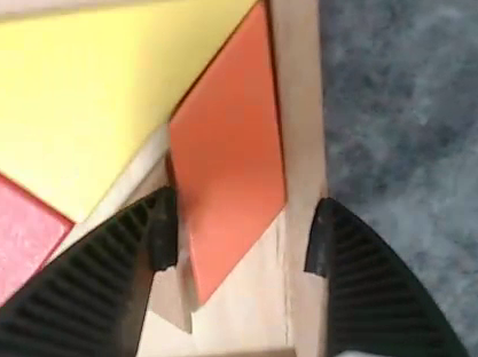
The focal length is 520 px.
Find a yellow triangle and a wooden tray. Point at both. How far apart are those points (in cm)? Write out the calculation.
Yellow triangle: at (60, 106), depth: about 12.3 cm
Wooden tray: at (302, 21), depth: about 11.4 cm
Offset in the image plane: about 5.8 cm
Depth offset = 12.3 - 11.4 = 0.9 cm
Straight-line distance = sqrt(offset in the image plane^2 + depth offset^2) = sqrt(5.8^2 + 0.9^2) = 5.9 cm
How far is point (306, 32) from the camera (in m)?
0.115
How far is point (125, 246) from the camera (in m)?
0.107
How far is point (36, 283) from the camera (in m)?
0.094
